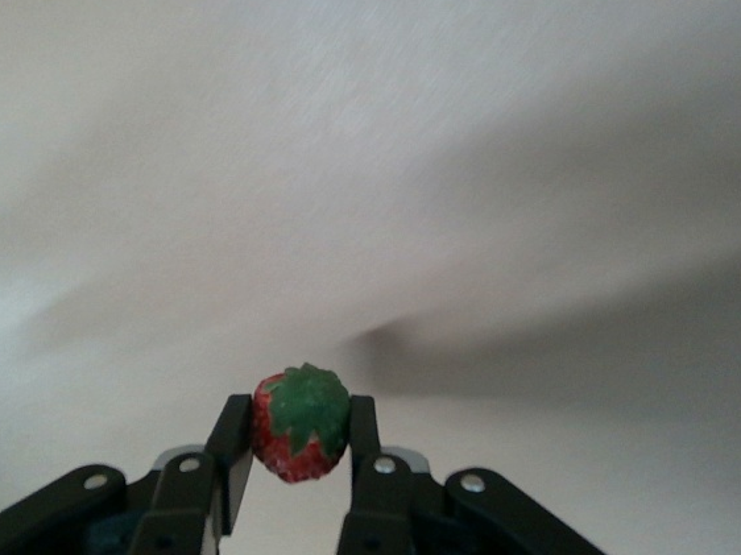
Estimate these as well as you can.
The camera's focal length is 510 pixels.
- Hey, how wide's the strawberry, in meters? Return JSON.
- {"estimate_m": 0.03}
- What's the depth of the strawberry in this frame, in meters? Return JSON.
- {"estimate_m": 0.14}
